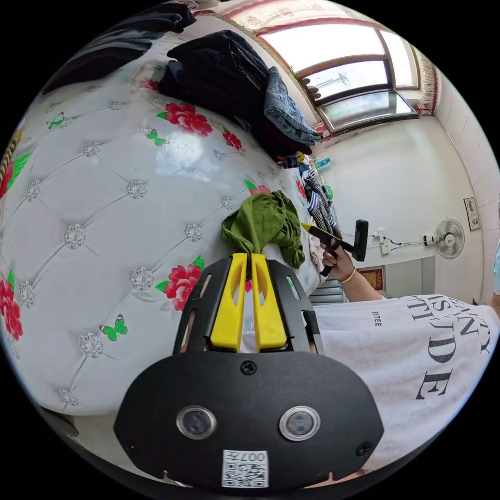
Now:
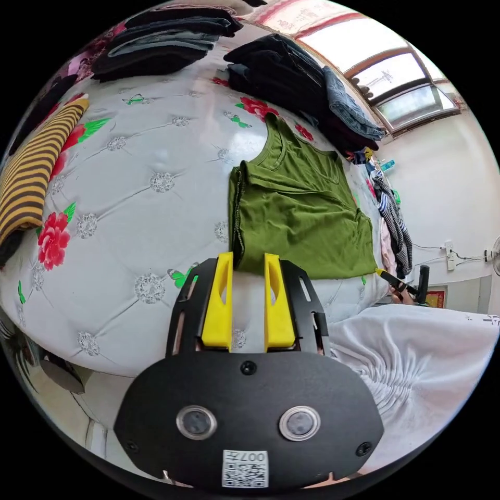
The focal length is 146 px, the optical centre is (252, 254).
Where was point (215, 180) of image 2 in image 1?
[125, 221]
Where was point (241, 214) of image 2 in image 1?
moved
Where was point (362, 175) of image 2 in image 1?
[293, 177]
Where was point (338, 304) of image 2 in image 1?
hidden
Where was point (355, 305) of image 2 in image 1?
hidden
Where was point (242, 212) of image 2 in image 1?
moved
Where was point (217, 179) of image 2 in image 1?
[127, 219]
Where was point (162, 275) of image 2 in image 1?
[97, 330]
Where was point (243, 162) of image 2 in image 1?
moved
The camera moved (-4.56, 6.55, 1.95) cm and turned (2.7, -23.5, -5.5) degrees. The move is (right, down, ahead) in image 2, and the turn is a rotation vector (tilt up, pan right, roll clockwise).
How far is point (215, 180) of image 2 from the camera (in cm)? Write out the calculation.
Match in image 1: (125, 221)
Lens distortion: too large to triangulate
Estimated depth: about 21.7 cm
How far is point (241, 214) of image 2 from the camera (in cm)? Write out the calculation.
Match in image 1: it moved, so can't triangulate
Estimated depth: about 22.5 cm
